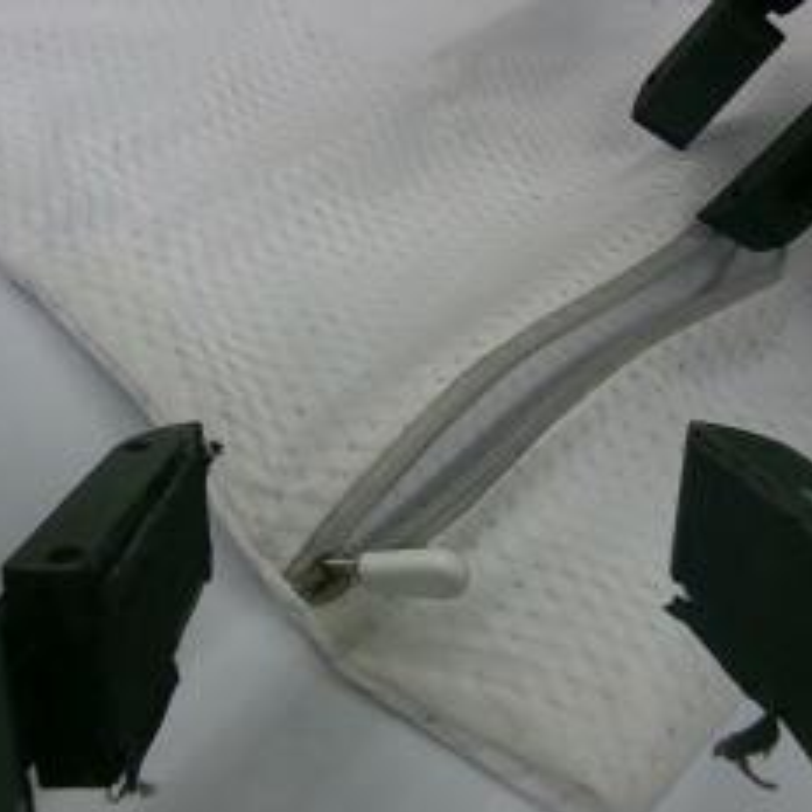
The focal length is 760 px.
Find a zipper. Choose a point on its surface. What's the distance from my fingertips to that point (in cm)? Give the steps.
Where the fingertips would meet: pixel (449, 470), depth ~ 11.4 cm
Zipper: pixel (530, 379), depth ~ 18.6 cm
Ahead = object depth - fingertip depth = 18.6 - 11.4 = 7.2 cm
Right of the fingertips ~ 2.6 cm
Down from the fingertips ~ -1.7 cm
Total distance = sqrt(ahead**2 + right**2 + down**2) = sqrt(7.2**2 + 2.6**2 + (-1.7)**2) = 7.8 cm
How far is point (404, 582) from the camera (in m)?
0.14
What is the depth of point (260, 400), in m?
0.17
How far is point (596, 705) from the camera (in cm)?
14.4
